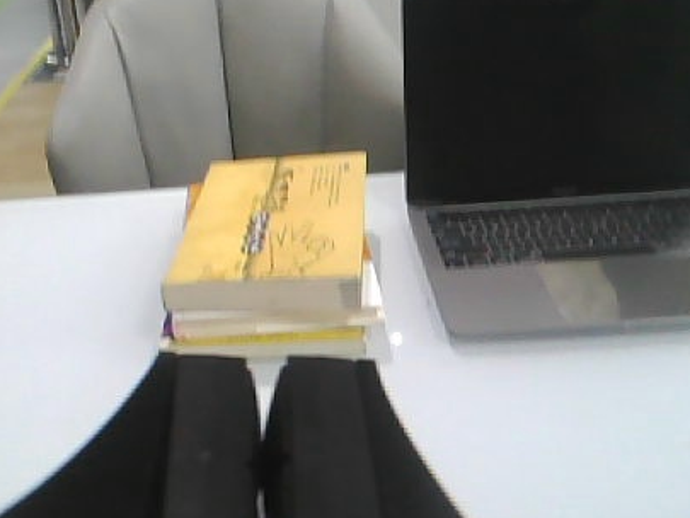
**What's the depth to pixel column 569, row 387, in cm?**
Estimated at 58.6 cm.

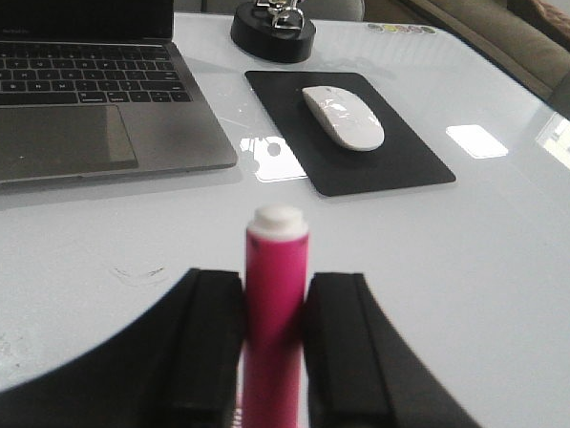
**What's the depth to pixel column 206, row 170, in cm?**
Estimated at 39.3 cm.

